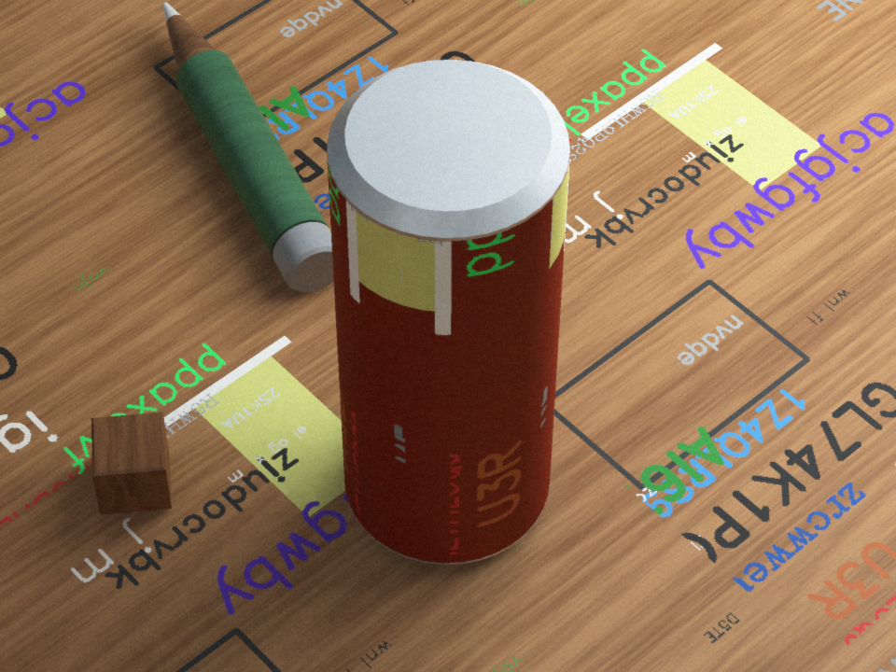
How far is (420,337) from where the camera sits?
53.7 centimetres

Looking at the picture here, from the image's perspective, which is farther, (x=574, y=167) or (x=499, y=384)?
(x=574, y=167)

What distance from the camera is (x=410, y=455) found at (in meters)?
0.574

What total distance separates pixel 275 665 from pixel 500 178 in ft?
0.491

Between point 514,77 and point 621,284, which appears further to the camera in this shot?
point 621,284

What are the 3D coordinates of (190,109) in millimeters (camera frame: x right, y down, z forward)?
(-75, -66, 700)

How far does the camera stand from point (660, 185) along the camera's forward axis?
69.4cm

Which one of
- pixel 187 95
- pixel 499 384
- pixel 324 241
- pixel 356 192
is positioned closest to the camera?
pixel 356 192

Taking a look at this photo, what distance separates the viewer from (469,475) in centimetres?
57.8

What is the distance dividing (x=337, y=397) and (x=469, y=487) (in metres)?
0.075

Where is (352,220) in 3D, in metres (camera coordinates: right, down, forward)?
(-0.021, -0.025, 0.520)

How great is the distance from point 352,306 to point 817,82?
22.9 cm

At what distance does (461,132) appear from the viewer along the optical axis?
52.3 cm

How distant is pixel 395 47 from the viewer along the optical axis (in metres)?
0.728

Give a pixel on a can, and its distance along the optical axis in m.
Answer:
(447, 304), 0.527 m

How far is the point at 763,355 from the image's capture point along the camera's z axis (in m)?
0.655

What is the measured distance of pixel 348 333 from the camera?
1.823ft

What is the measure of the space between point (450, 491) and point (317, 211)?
11.8 centimetres
